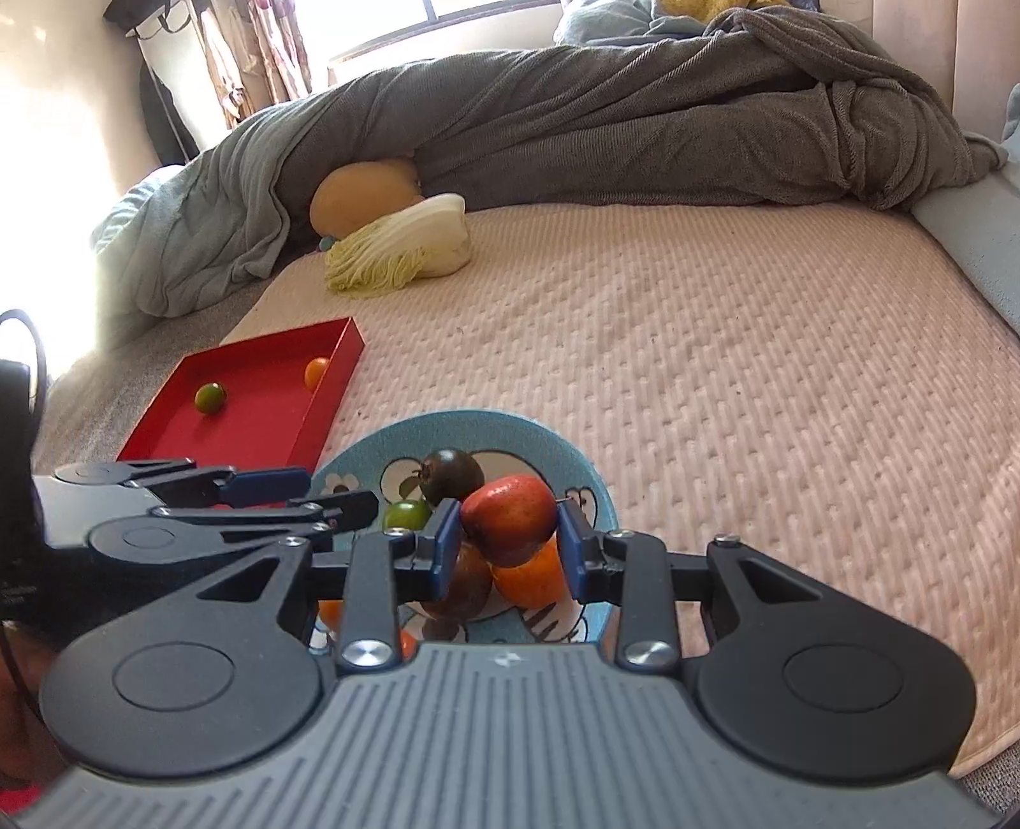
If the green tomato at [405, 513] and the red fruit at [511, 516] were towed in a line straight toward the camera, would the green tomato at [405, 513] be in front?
no
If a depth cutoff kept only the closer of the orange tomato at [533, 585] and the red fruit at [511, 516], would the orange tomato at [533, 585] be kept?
no
